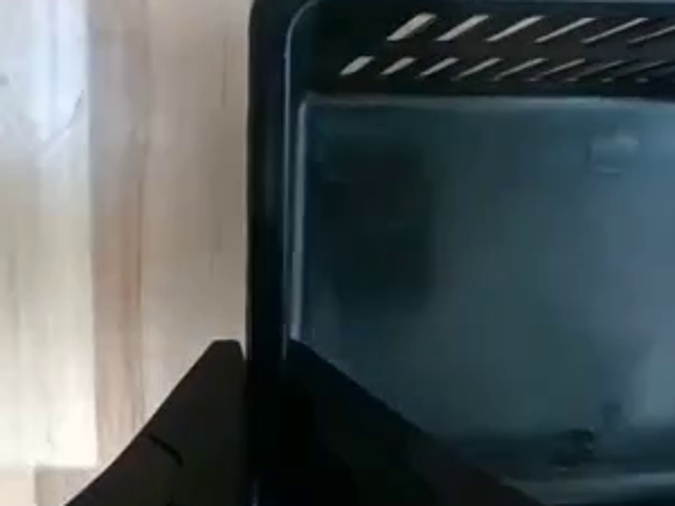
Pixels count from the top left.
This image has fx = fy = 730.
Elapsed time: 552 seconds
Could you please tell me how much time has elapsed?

552 seconds

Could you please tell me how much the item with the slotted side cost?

Sorry, the photo can't show that.

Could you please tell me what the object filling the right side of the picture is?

It is a dark plastic basket with slanted slots in its side.

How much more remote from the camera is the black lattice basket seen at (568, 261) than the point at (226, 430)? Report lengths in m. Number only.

0.091

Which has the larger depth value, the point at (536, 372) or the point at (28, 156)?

point at (536, 372)

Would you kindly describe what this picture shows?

A close, slightly blurry view from above shows a dark plastic basket with slanted slots on a light wooden surface, with a dark gripper-like shape at the bottom edge.

